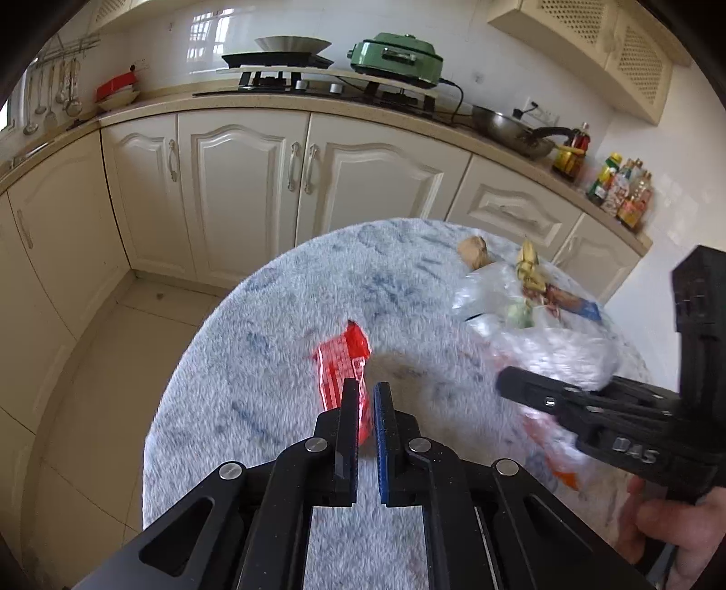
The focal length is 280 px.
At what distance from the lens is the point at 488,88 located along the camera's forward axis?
772 mm

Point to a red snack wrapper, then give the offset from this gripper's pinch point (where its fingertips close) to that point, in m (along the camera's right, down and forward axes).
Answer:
(343, 362), offset (-0.010, -0.012, 0.015)

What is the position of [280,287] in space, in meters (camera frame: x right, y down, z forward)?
(-0.056, -0.020, 0.188)

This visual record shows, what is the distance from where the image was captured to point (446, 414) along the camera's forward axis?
0.146 metres

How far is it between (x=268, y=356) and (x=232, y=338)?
2.5 cm

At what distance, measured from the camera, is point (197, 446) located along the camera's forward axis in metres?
0.108

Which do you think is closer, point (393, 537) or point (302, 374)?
point (393, 537)

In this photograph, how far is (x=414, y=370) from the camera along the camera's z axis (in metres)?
0.164

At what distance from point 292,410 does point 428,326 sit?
0.105 m

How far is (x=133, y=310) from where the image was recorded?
34.51 inches

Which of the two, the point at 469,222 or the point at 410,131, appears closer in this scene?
the point at 410,131

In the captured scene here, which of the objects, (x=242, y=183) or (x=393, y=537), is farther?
(x=242, y=183)

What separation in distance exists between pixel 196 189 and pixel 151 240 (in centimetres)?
30.7

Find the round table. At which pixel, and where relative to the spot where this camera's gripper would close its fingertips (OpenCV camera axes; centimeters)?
[282,327], offset (-4.8, -2.9, 3.5)

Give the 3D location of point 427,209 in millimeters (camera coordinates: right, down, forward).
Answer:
(158, -268, 660)

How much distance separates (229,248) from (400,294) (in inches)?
29.40

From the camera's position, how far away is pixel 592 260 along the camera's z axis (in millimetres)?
686

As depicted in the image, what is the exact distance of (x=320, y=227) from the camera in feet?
2.370

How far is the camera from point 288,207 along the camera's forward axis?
682 mm

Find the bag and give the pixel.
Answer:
(558, 343)
